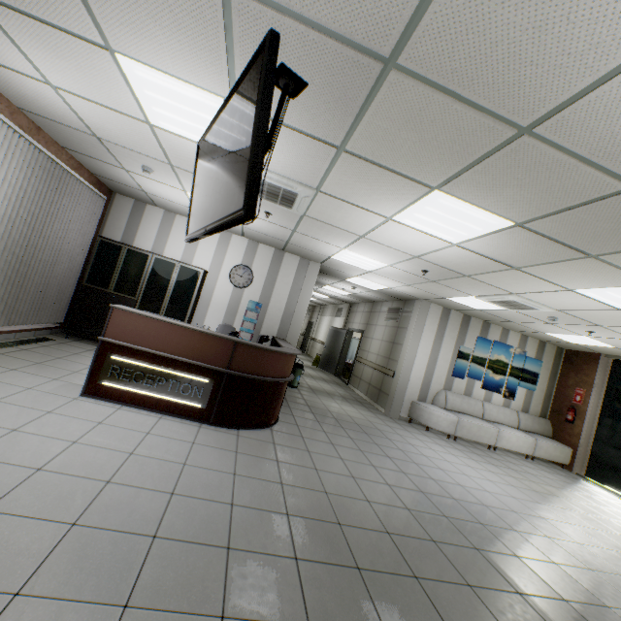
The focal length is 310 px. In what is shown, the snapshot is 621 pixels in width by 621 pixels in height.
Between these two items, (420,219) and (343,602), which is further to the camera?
(420,219)

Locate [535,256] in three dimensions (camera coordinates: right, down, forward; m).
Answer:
(2.78, -0.67, 3.84)

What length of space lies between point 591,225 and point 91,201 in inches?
305

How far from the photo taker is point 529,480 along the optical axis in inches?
245

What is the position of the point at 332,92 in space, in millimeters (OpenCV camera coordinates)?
(156, -1559, 2223)

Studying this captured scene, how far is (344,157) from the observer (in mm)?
2969

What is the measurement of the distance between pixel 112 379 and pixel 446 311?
7923 mm

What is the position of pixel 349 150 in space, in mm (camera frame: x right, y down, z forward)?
(359, -1460, 2840)

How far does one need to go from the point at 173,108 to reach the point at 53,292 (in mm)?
4735

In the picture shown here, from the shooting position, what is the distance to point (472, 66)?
5.69 ft

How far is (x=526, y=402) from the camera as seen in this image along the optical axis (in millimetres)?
9164

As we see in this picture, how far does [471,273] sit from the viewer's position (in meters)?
5.16

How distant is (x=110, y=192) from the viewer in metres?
6.89

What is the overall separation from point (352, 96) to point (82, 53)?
7.71 ft

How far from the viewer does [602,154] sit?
2.05 m

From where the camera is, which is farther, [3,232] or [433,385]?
[433,385]

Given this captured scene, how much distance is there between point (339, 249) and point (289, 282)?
6.70 ft

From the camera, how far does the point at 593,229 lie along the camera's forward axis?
2.91m

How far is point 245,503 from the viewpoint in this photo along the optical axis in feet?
8.98

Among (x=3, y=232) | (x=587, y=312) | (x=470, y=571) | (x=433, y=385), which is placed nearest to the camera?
(x=470, y=571)

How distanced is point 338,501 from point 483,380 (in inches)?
287

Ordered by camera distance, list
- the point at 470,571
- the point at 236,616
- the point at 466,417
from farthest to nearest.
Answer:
the point at 466,417
the point at 470,571
the point at 236,616

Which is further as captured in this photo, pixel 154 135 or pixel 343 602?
pixel 154 135
